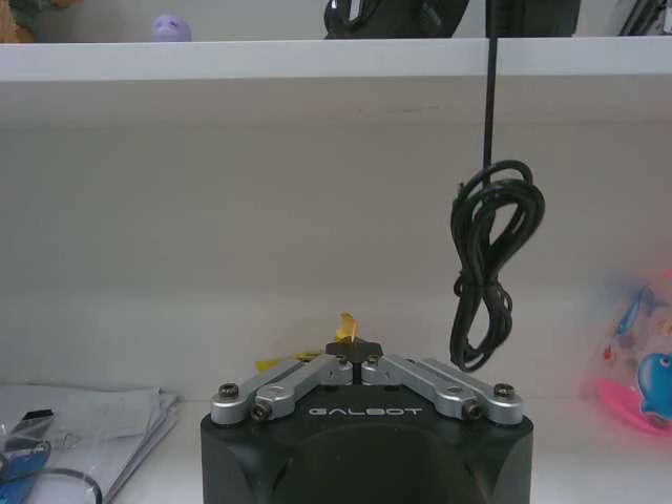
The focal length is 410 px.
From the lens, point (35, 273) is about 49.7 centimetres away.
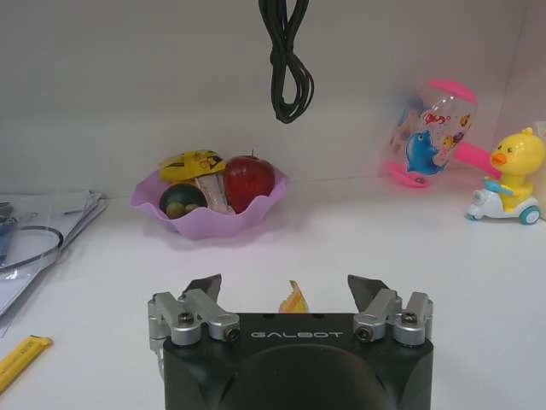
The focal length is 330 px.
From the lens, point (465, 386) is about 23.8 centimetres away.
